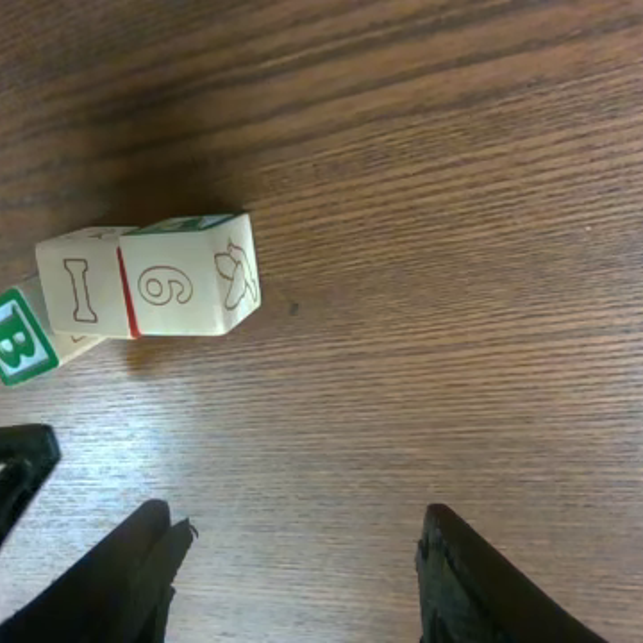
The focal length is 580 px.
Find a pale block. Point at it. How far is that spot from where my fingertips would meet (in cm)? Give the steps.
Where the fingertips would meet: pixel (291, 532), depth ~ 9.5 cm
Pale block: pixel (188, 256), depth ~ 15.9 cm
Forward = object depth - fingertip depth = 15.9 - 9.5 = 6.4 cm
Right of the fingertips ~ -2.9 cm
Down from the fingertips ~ -5.2 cm
Straight-line distance = sqrt(forward**2 + right**2 + down**2) = sqrt(6.4**2 + (-2.9)**2 + (-5.2)**2) = 8.7 cm
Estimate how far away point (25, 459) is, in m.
0.196
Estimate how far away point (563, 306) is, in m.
0.160
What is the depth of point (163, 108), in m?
0.180
